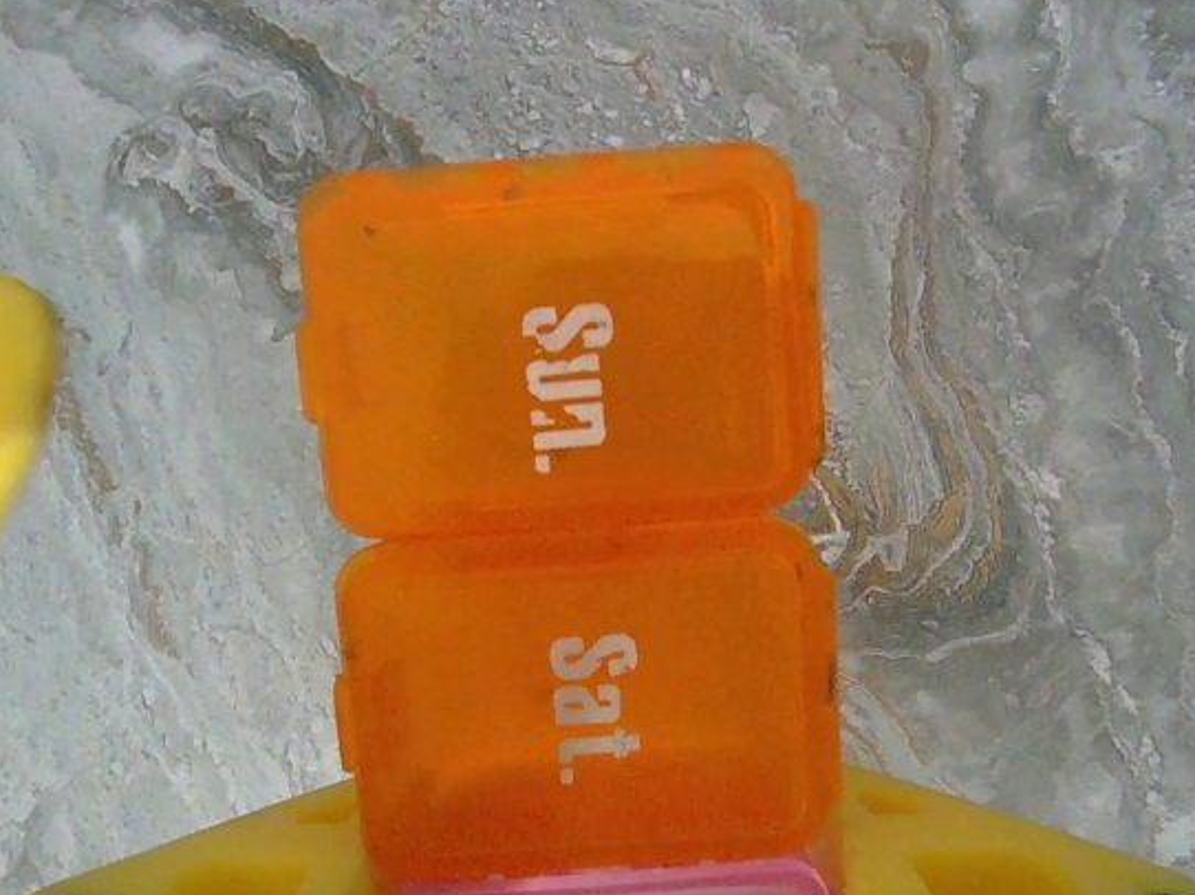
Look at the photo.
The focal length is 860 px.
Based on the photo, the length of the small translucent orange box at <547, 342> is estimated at 4.0 centimeters.
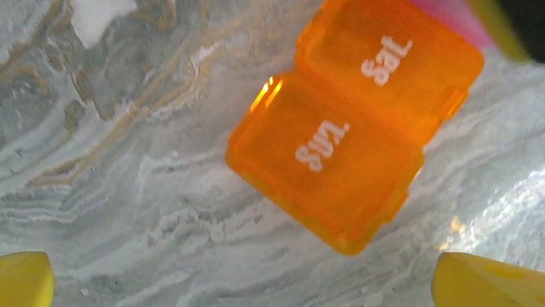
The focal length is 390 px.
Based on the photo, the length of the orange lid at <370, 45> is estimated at 4.1 centimeters.
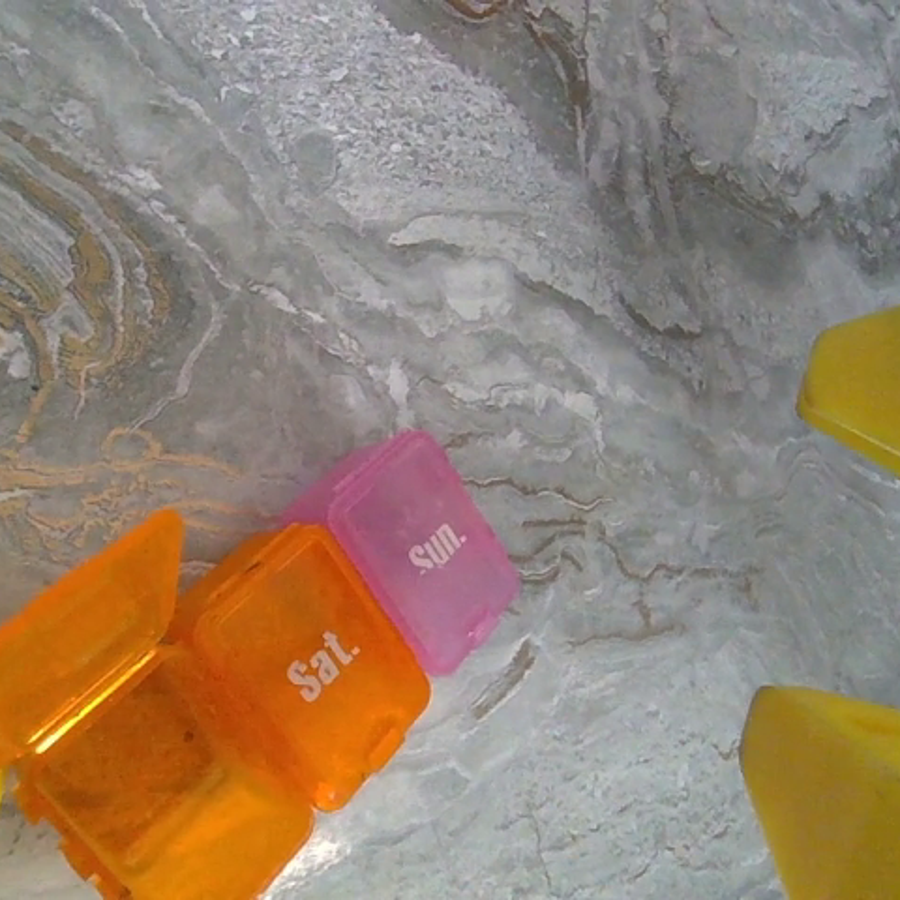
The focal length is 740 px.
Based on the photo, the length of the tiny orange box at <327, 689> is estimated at 4.2 centimeters.
